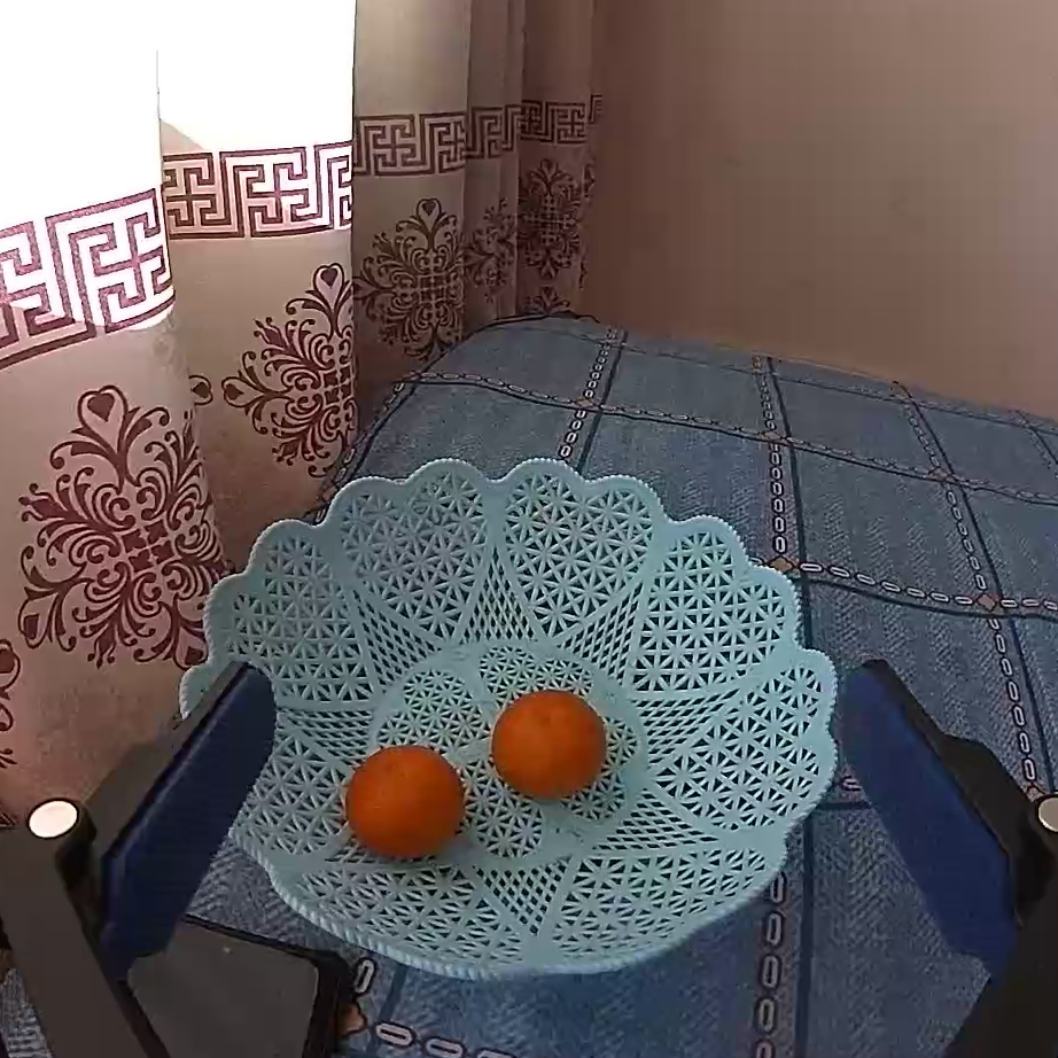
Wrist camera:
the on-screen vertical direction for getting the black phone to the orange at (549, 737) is up
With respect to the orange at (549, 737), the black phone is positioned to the left in the frame.
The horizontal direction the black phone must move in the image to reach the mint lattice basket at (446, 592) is right.
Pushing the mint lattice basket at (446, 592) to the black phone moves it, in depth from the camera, closer
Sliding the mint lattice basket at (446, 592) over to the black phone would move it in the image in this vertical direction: down.
